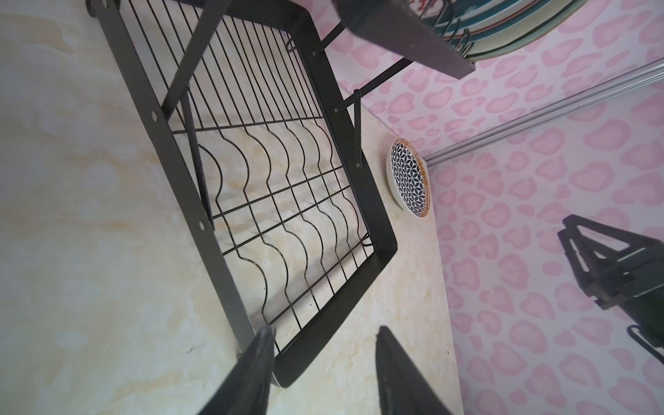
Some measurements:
Approach-axis distance from fingertips to the dish rack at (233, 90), please.
=> 272 millimetres.
What vertical offset, in the gripper frame, lies between the dish rack and the gripper's approach axis?
=> 79 millimetres up.
